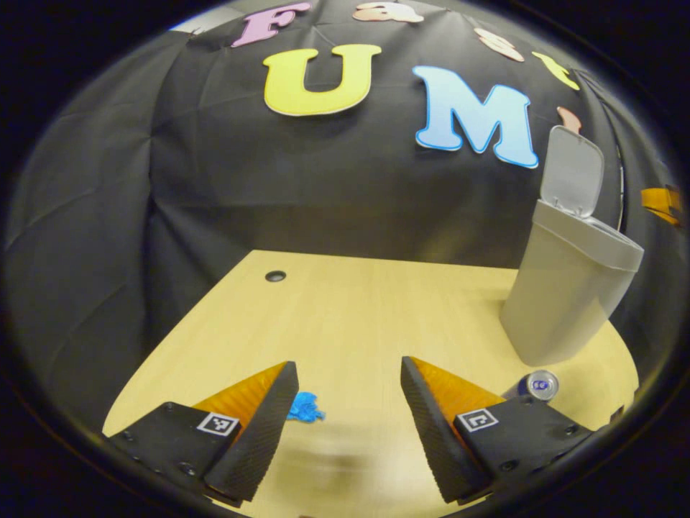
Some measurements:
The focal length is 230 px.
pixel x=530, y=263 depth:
342 mm
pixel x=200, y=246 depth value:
702 mm
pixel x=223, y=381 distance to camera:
277 mm
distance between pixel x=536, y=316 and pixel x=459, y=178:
429 mm
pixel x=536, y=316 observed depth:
297 mm
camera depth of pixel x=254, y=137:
524 mm
